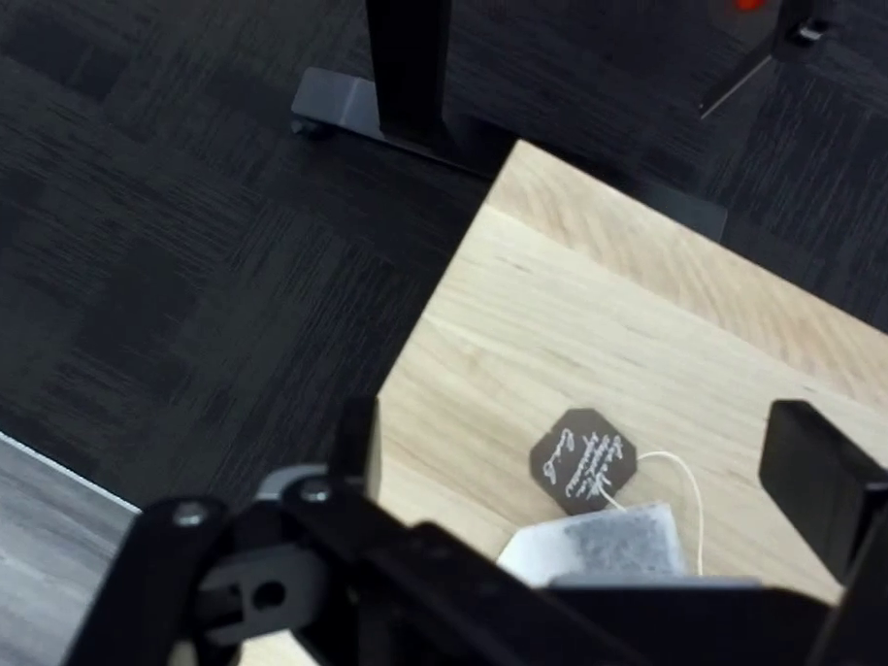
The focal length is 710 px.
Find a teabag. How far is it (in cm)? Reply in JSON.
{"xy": [621, 541], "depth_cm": 20.6}
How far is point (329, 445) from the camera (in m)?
1.05
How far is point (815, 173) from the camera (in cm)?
116.1
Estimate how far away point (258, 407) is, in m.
1.05
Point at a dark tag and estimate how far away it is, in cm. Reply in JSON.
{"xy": [583, 461], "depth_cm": 21.7}
